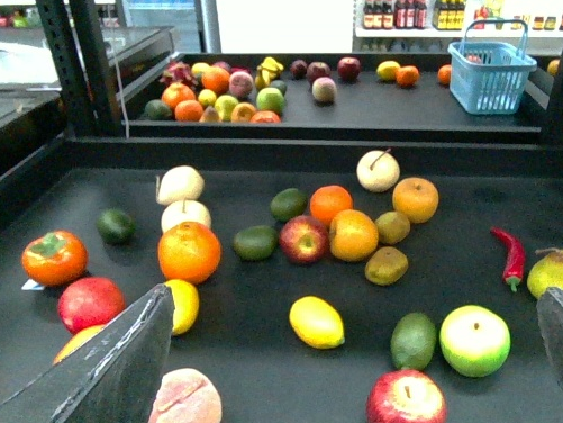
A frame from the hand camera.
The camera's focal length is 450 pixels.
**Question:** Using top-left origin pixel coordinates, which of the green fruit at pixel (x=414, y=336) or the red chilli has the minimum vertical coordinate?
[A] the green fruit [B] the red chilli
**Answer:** [B] the red chilli

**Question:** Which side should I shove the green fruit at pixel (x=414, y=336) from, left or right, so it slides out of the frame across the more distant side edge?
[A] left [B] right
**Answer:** [B] right

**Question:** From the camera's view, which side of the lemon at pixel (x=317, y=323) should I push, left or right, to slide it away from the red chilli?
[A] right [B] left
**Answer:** [A] right

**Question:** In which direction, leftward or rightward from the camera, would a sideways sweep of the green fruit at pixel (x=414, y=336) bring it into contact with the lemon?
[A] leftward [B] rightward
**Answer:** [A] leftward

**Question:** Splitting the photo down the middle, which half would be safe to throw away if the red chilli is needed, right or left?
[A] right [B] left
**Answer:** [B] left

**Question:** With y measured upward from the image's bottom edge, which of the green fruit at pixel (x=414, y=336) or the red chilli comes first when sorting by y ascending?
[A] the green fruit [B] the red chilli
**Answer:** [A] the green fruit

